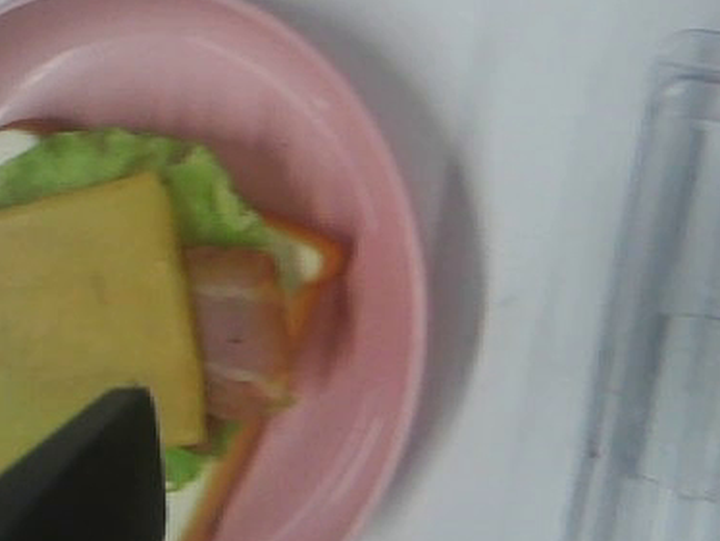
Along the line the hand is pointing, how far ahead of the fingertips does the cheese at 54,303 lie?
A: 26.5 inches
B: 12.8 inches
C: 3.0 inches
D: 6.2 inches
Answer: D
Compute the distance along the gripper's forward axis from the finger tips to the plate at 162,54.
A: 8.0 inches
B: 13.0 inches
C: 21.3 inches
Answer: A
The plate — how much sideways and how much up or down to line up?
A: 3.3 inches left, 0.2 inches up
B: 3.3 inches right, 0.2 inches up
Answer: A
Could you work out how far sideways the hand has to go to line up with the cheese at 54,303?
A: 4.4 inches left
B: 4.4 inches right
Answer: A
